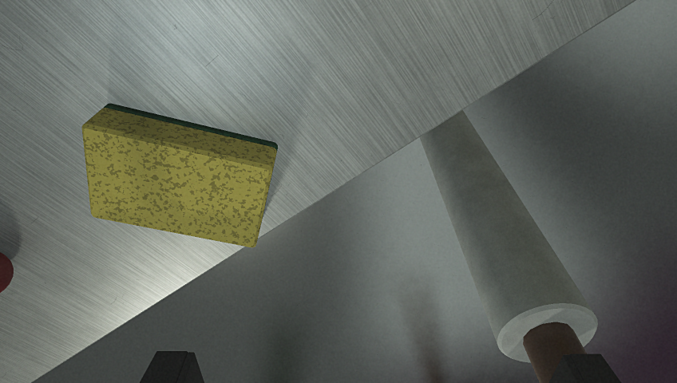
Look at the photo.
Next: the spot at pixel 536,377 or the spot at pixel 187,177, which is closer to the camera? Return JSON. -> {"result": "spot at pixel 187,177"}
What is the distance between the sponge at 176,175 and the spot at pixel 536,377, measured point to point? Measure in cm. Return JSON. -> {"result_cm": 192.9}
Quick one: depth of the spot at pixel 342,38? Measure in cm. Return JSON. -> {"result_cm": 22.8}
